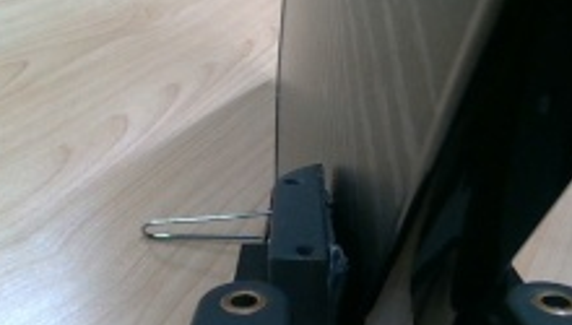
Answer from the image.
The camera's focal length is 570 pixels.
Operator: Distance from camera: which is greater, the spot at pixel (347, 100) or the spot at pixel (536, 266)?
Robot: spot at pixel (536, 266)
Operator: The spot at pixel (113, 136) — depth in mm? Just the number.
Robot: 335
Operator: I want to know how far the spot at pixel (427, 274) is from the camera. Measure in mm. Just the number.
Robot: 70
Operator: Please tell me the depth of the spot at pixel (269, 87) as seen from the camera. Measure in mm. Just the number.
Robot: 416
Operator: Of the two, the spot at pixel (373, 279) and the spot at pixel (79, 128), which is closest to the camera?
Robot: spot at pixel (373, 279)
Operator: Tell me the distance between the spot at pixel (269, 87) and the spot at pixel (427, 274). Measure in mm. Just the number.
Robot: 354
